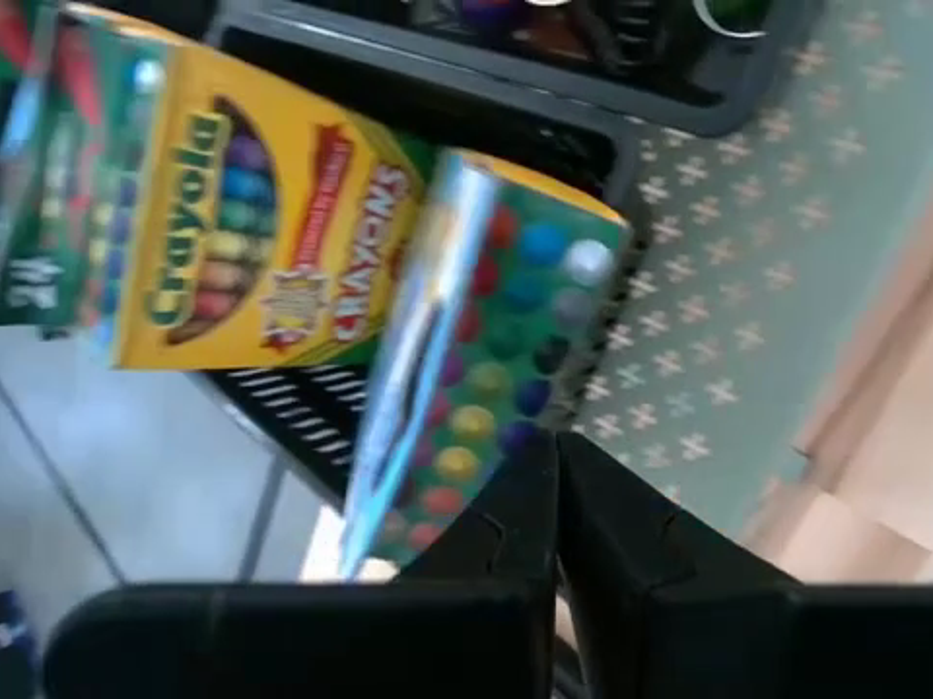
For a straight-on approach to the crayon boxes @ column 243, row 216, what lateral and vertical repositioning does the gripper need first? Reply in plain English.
Just 69 millimetres to the left and 36 millimetres up.

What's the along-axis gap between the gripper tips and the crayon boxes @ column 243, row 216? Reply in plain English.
Still 49 millimetres.

